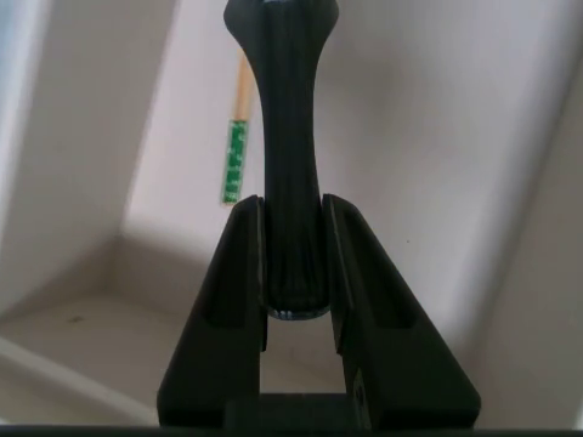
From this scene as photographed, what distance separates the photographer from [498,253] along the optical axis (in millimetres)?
325

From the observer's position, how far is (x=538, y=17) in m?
0.31

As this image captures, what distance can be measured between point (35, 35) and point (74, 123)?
6.2 cm

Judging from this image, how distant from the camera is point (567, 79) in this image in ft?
1.00

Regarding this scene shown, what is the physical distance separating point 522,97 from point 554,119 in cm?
2.8

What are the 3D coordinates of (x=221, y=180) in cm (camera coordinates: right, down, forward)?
(-6.3, -3.4, 35.0)

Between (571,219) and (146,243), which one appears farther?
(146,243)

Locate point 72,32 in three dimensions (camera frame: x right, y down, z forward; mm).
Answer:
(-139, -118, 239)

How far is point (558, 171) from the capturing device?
11.38 inches

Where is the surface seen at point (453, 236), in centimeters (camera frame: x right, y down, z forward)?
(13.0, 1.4, 32.9)

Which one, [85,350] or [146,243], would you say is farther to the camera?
[146,243]

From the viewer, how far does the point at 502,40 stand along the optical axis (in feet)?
1.03

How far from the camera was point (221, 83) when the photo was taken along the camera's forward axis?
34.4 cm

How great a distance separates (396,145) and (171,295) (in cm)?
24.2

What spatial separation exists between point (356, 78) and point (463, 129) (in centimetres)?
9.4

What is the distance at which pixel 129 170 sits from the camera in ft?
1.16

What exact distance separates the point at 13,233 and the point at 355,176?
0.25 m

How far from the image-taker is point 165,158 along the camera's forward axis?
357mm

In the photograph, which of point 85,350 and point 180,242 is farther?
point 180,242

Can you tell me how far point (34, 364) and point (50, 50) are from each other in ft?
0.65

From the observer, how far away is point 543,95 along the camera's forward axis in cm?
31.0
